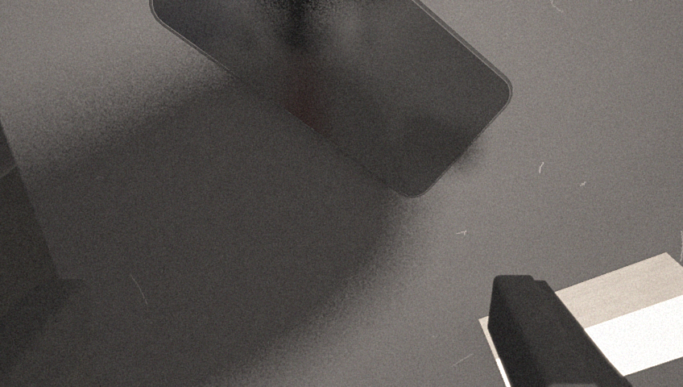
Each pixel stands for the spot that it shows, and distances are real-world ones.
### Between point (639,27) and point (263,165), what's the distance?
around 17.7 centimetres

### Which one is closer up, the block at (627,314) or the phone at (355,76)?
the phone

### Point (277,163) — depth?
around 24.3 centimetres

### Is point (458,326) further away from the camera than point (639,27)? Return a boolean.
true

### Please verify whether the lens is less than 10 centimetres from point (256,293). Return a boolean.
false

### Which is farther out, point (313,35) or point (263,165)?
point (263,165)

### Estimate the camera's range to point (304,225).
around 25.8 centimetres

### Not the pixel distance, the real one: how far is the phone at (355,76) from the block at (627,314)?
around 17.7 centimetres

